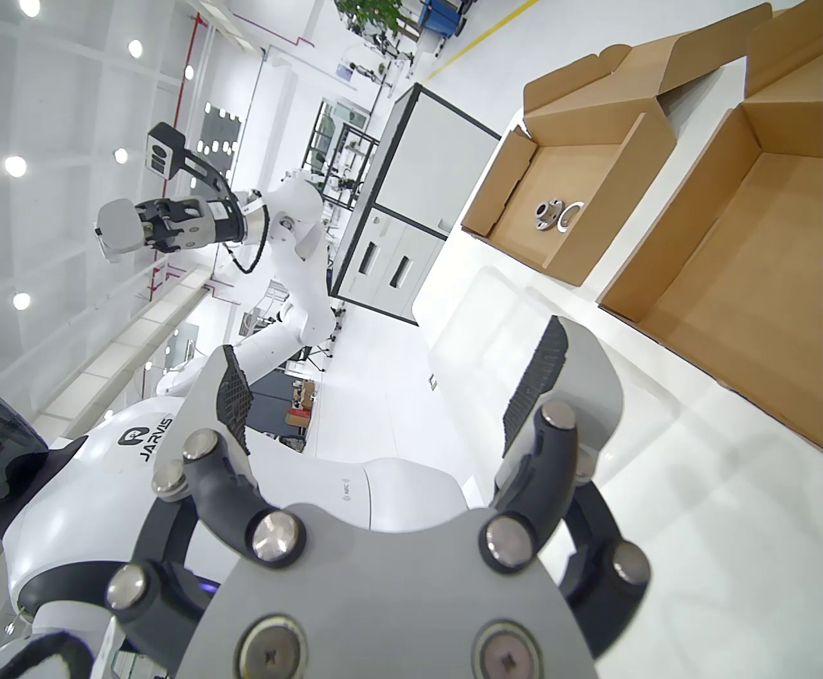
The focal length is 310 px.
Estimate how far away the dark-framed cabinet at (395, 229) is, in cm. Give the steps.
Actual size ≈ 75.5 cm
Endpoints: (360, 306), (454, 106)
Apparent size = √((454 - 360)² + (306 - 106)²) = 221 px
Depth = focal length × actual size / apparent size = 310 × 75.5 / 221 = 105.9 cm
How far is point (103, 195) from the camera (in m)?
3.935
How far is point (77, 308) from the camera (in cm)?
414.4
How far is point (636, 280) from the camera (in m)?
0.303
